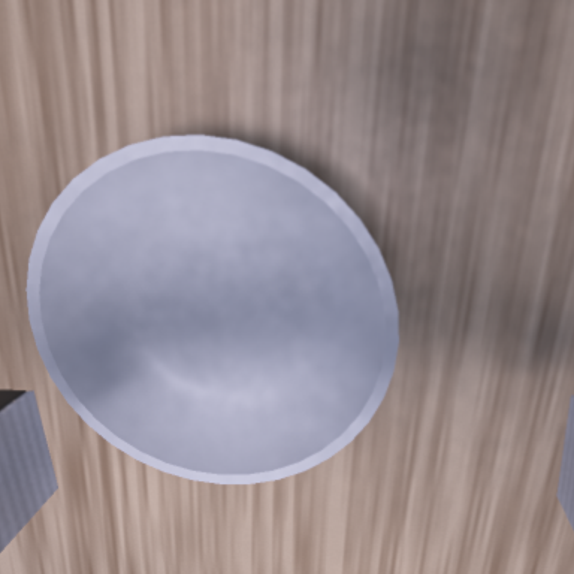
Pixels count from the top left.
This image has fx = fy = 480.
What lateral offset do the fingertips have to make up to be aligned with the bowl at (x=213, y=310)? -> left: 2.8 centimetres
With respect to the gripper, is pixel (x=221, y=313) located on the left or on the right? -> left
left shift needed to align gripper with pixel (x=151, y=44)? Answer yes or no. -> yes
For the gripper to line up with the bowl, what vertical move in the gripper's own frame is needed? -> up: 1.3 centimetres
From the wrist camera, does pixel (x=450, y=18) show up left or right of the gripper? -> right
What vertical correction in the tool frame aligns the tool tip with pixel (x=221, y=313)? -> up: 1.3 centimetres
